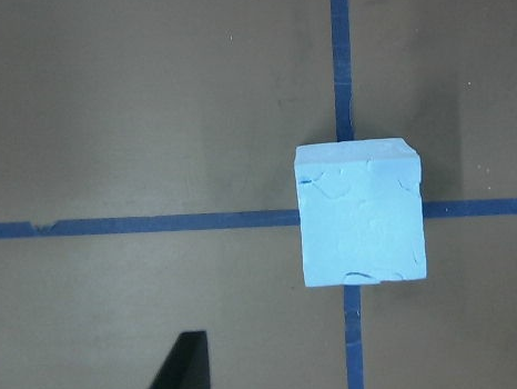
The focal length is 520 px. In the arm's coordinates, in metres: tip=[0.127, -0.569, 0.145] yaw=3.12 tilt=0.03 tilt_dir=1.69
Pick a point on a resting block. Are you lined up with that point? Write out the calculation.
Resting block: at (360, 202)
Spot straight below the gripper: (349, 250)
Error right in the image ≈ 0.006 m
Error up in the image ≈ 0.023 m
Image right, in the arm's axes = (cos(yaw), sin(yaw)) = (cos(3.12), sin(3.12)) = (-1.000, 0.022)
Image up, in the arm's axes = (-sin(yaw), cos(yaw)) = (-0.022, -1.000)
Move = error right · image right + error up · image up = 0.006 · (-1.000, 0.022) + 0.023 · (-0.022, -1.000) = (-0.007, -0.023) m
Goal = tip + move = (0.127, -0.569) + (-0.007, -0.023) = (0.120, -0.592) m
Length of the move = √((-0.007)² + (-0.023)²) = 0.024 m
Lined up (within 0.02 m)? 0.024 ≥ 0.02, so no
